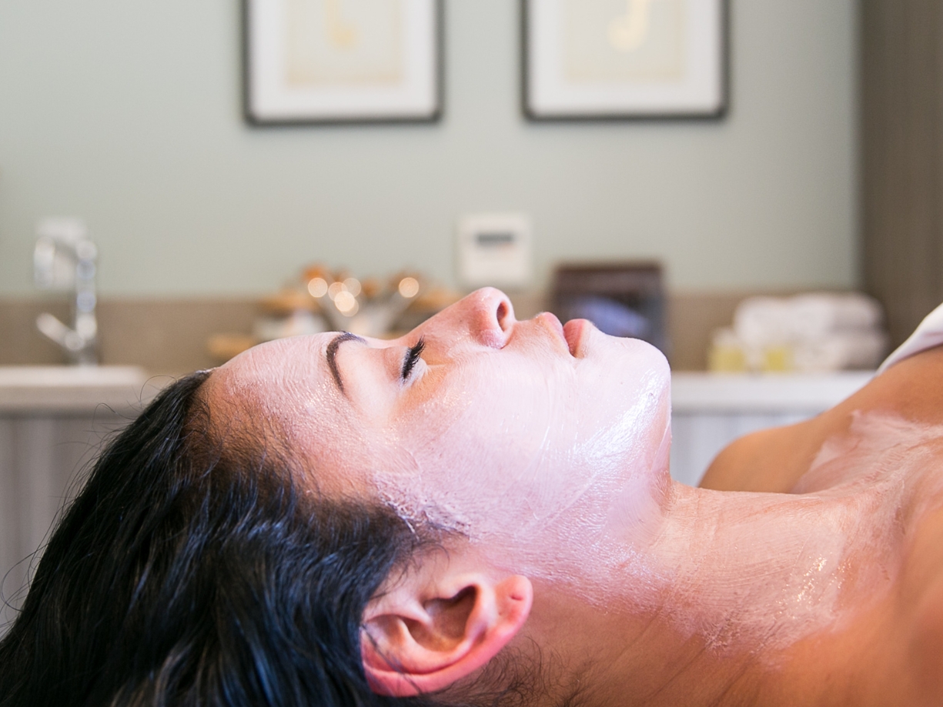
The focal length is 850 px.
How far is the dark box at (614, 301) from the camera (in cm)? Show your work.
Edges: (551, 306), (665, 306)
True span ~ 32.2 cm
Span in pixels = 665 - 551 = 114 px
Distance = focal length * true span / span in pixels = 850 * 32.2 / 114 = 240.1 cm
